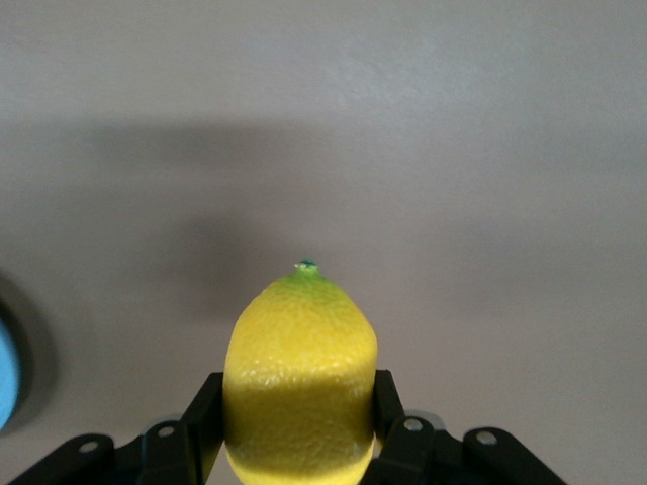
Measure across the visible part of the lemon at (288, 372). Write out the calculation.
True span ≈ 5.1 cm
Edges: (224, 372), (374, 372)
Span in the image = 374 − 224 = 150 px
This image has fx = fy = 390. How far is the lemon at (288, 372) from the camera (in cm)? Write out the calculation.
Depth = focal length × true span ÷ span in the image = 390 × 5.1 ÷ 150 = 13.3 cm
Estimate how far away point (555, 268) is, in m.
0.33
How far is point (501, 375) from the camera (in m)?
0.36
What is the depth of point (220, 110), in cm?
28.1
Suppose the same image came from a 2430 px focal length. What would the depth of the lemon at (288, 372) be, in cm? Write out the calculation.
Depth = focal length × true span ÷ span in the image = 2430 × 5.1 ÷ 150 = 82.6 cm
